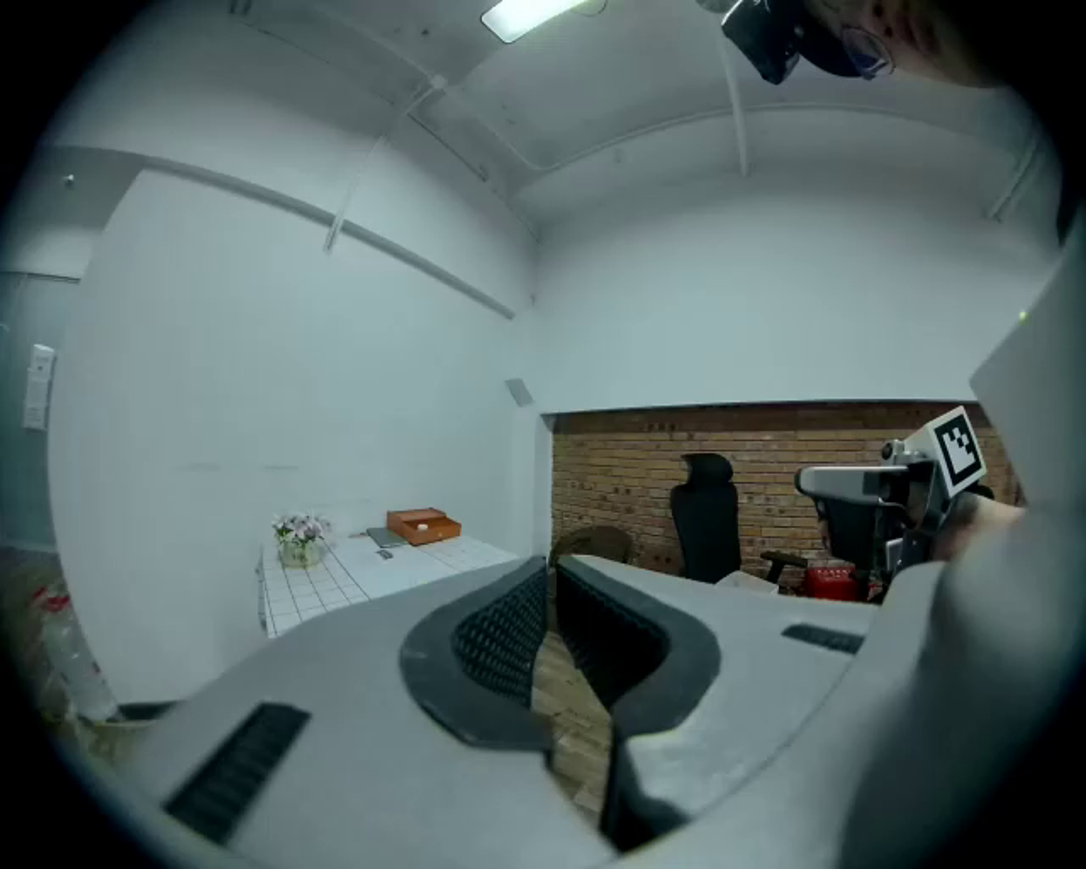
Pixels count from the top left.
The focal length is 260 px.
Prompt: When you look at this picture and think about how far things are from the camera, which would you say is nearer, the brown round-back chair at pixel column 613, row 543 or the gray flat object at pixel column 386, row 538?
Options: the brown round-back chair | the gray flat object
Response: the gray flat object

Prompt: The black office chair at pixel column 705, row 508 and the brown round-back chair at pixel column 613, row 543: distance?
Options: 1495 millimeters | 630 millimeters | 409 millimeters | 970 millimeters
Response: 630 millimeters

